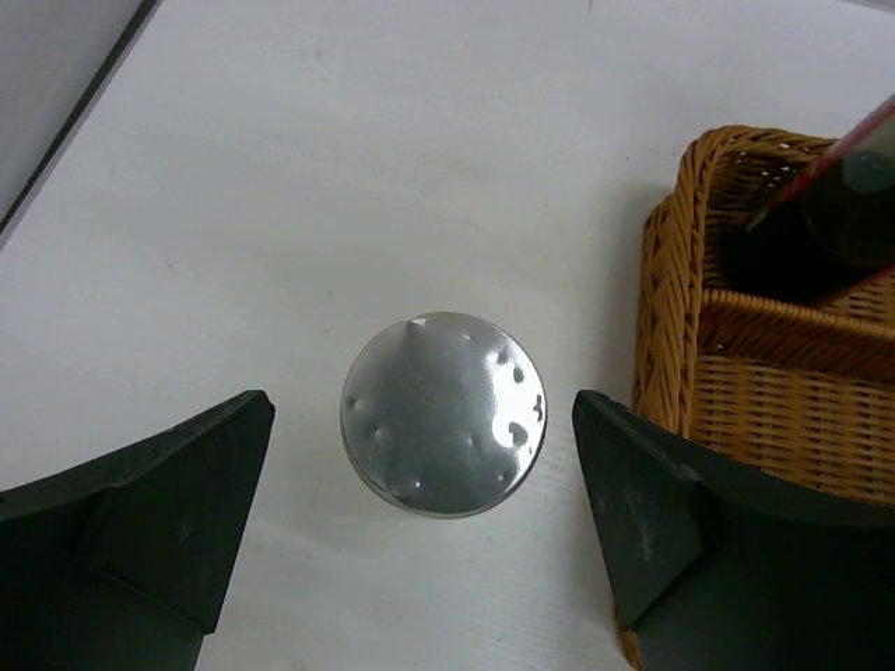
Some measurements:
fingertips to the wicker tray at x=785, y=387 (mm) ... 248
